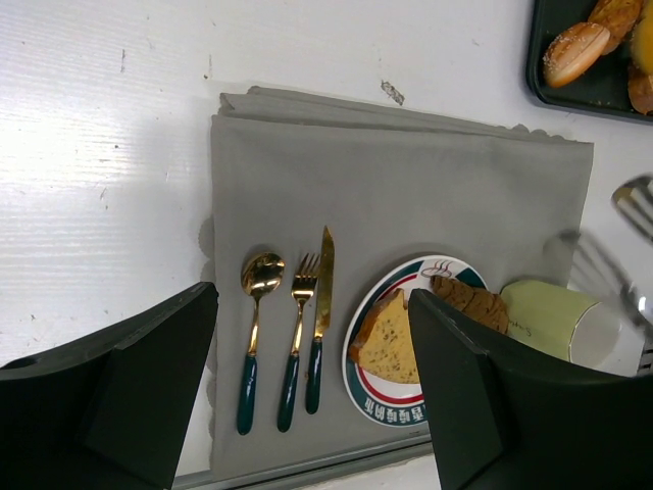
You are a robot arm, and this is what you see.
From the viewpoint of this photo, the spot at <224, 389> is 37 cm away.
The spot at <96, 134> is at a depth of 30 cm.
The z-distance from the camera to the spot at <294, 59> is 35 cm.
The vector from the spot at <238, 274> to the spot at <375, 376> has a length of 17 cm.
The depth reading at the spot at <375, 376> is 40 cm.
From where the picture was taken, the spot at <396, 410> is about 45 cm away.
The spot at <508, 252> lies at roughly 49 cm from the camera.
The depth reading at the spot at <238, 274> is 36 cm.
